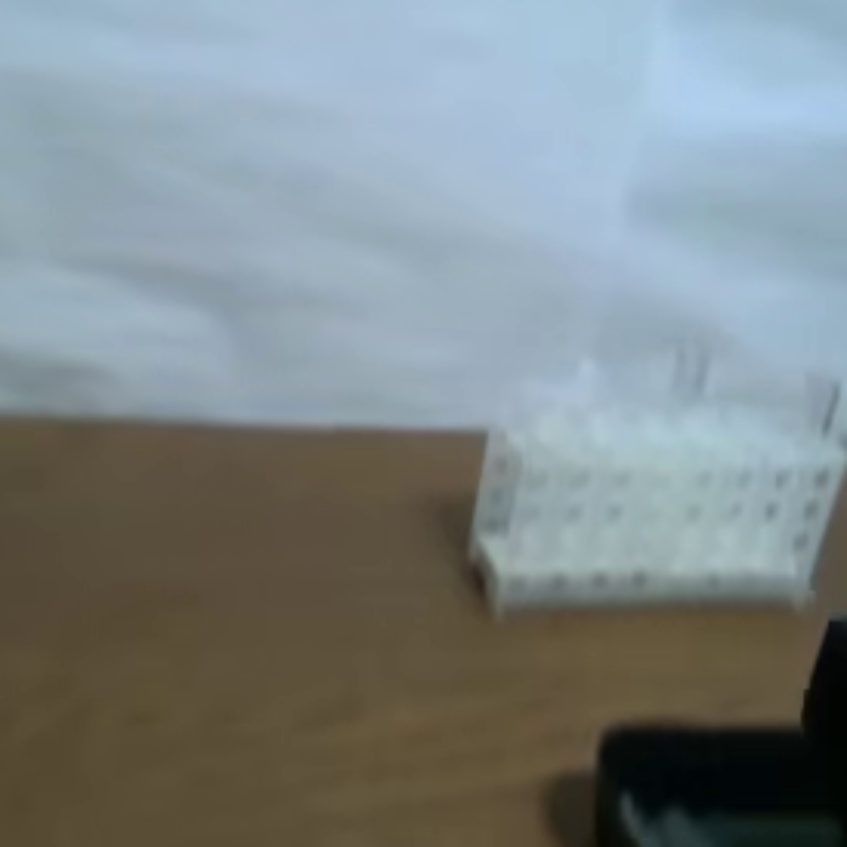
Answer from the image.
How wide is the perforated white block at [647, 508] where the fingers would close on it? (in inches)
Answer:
4.0 in wide.
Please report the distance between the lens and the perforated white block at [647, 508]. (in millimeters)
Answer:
508 mm.
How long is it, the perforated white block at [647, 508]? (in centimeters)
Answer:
It comes to about 18.7 cm.
